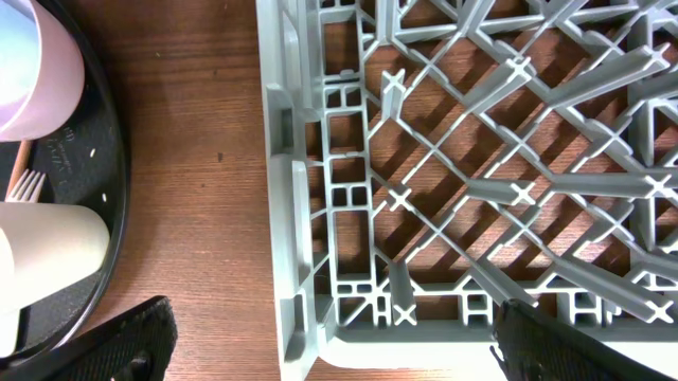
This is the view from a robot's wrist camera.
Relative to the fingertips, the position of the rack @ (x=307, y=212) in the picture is higher.
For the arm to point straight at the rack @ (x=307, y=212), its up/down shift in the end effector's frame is 0.02 m down.
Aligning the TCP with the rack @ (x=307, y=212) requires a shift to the left.
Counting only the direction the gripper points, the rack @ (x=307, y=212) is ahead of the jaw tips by 0.10 m.
